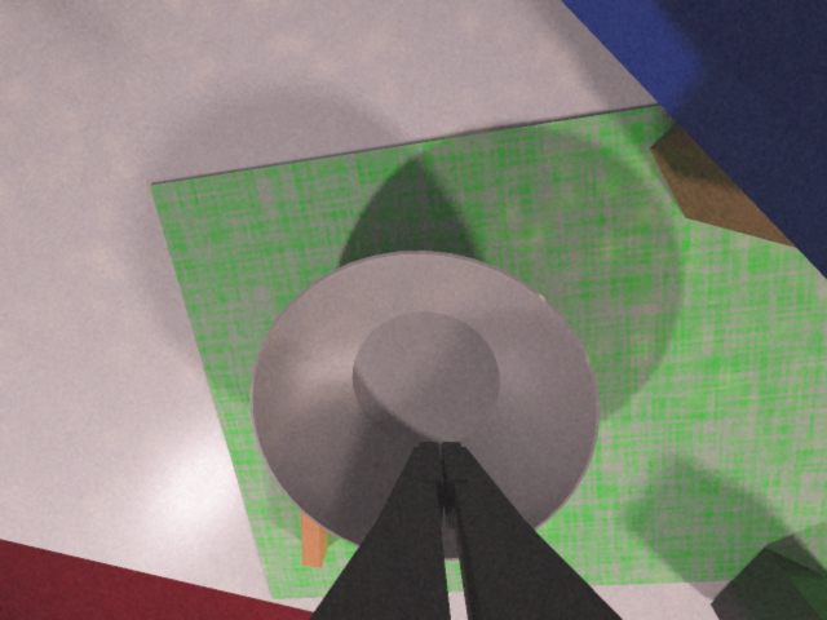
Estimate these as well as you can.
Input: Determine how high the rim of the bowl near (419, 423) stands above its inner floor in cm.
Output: approximately 4 centimeters
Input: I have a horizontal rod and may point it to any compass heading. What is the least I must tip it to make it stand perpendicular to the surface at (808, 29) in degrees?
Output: approximately 52°
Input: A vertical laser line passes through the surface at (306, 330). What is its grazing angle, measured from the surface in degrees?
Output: approximately 43°
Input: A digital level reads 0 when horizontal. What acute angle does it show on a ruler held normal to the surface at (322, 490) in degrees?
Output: approximately 34°
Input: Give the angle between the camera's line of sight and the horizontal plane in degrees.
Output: approximately 72°
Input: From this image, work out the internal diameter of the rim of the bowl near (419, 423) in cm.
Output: approximately 16 centimeters
